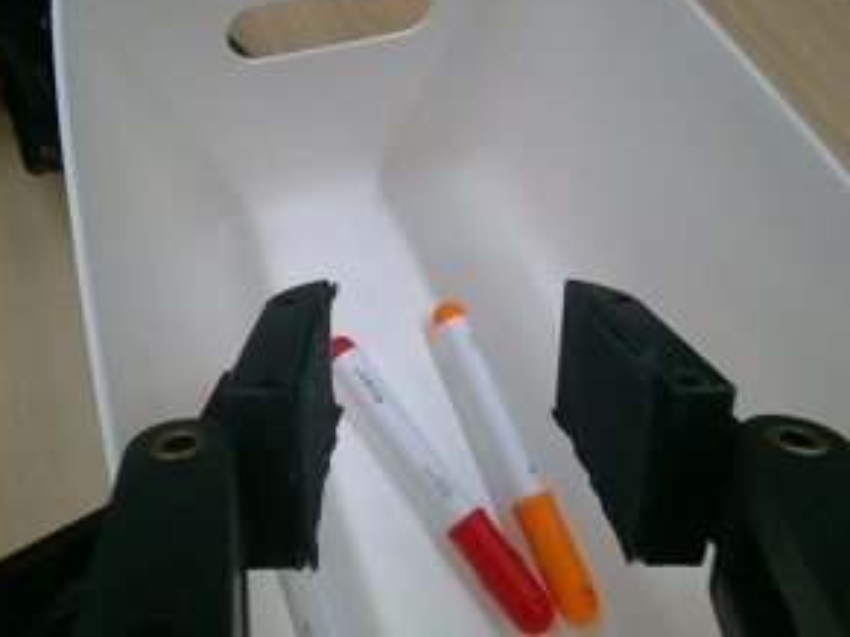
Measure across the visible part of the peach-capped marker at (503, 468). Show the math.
True size ≈ 1.8 cm
Opposite edges: (486, 477), (528, 456)
Apparent size = √((528 - 486)² + (477 - 456)²) = 47 px
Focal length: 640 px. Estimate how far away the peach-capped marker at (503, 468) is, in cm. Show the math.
Distance = focal length × true size / apparent size = 640 × 1.8 / 47 = 24.5 cm
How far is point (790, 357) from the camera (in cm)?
18.7
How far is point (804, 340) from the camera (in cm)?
18.0
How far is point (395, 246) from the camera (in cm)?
31.0
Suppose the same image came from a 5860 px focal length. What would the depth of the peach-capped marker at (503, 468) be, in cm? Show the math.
Distance = focal length × true size / apparent size = 5860 × 1.8 / 47 = 224.4 cm
